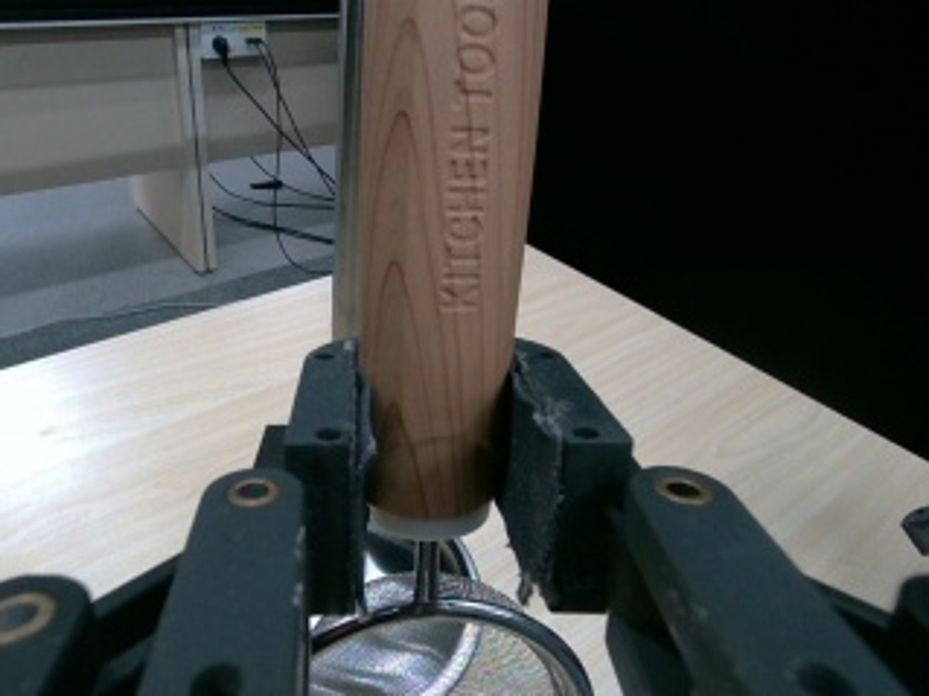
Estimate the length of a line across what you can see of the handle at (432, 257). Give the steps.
True size: about 2.3 cm
Edges: (362, 256), (523, 260)
Apparent size = sqrt((523 - 362)^2 + (260 - 256)^2) = 161 px
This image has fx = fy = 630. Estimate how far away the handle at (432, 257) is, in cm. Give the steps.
Distance from the camera = focal length * true size / apparent size = 630 * 2.3 / 161 = 9.0 cm
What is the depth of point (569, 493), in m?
0.078
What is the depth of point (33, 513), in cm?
36.0
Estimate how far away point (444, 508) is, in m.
0.096
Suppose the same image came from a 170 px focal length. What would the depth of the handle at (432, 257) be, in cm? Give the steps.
Distance from the camera = focal length * true size / apparent size = 170 * 2.3 / 161 = 2.4 cm
